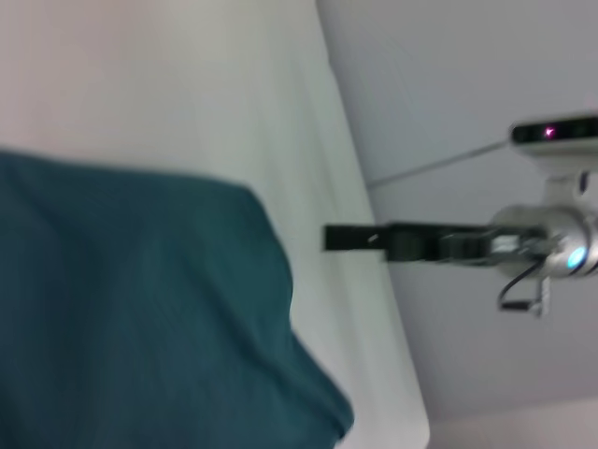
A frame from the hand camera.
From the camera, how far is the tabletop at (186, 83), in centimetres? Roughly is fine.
about 44 centimetres
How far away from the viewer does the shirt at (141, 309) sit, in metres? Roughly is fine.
about 0.30 metres
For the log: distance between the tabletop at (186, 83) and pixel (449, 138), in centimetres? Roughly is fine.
about 54 centimetres
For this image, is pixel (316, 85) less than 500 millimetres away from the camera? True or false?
false
